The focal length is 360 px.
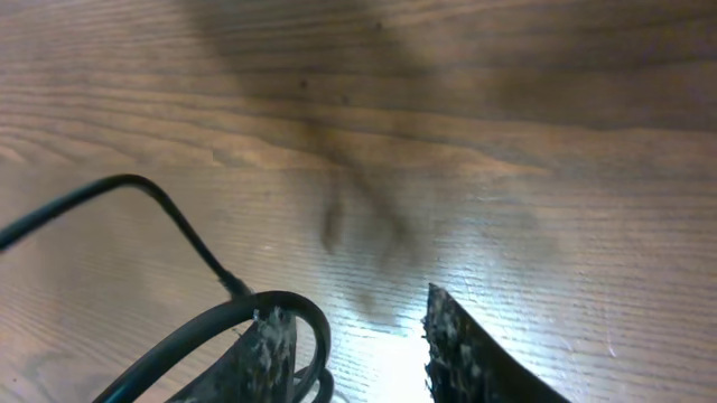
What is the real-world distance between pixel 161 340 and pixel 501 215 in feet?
0.808

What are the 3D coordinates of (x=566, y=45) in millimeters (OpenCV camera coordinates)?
(96, -71, 164)

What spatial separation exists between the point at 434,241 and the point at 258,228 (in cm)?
11.6

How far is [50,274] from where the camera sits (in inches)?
13.63

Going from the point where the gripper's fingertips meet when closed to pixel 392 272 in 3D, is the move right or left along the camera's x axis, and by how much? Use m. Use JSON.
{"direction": "right", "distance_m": 0.021}

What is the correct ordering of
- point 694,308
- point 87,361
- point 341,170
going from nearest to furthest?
point 694,308
point 341,170
point 87,361

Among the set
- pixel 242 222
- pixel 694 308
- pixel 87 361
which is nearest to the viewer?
pixel 694 308

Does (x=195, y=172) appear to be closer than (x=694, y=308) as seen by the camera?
No

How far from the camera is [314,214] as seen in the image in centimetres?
22.3

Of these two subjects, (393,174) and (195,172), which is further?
(195,172)

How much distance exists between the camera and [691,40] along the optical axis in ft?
0.481

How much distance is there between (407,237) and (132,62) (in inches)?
9.92

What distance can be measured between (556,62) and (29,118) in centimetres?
44.0

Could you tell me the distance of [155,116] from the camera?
274 millimetres

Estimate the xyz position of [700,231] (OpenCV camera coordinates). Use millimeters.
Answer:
(143, 13, 149)

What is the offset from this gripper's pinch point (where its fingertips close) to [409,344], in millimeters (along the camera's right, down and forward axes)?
(31, 46, 109)

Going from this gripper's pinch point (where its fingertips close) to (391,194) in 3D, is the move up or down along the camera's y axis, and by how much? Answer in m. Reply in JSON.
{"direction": "up", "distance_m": 0.038}

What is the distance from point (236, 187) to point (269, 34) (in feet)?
0.332

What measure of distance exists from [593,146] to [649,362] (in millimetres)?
99

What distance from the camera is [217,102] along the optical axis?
0.814ft

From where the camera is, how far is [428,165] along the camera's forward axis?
193mm

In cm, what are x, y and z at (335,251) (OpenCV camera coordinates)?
(-1.2, 3.1, 21.9)

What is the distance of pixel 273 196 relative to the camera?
23.5cm

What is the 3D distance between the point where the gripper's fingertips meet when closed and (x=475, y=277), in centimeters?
11.1

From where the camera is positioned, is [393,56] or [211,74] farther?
[211,74]

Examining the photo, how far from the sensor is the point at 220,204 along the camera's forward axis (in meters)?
0.253

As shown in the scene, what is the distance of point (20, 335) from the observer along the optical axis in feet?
1.231
